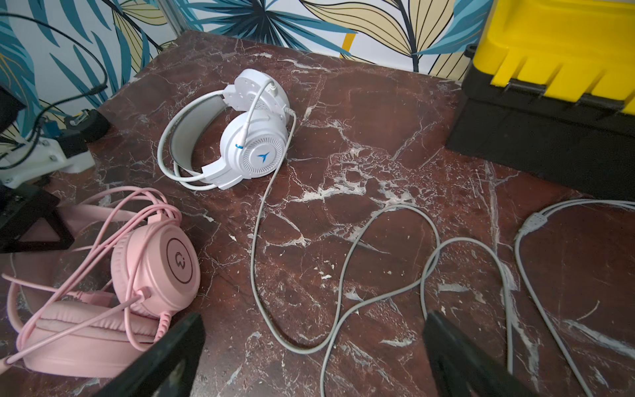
1. If the pink headphones @ (80, 338) were slid straight up to the top edge of the photo, would it still be in the right half?
no
2. Which side of the pink headphones @ (80, 338), right or left as the camera sees it, would you poke so that it slides closer to the white headphones @ (254, 137)?
left
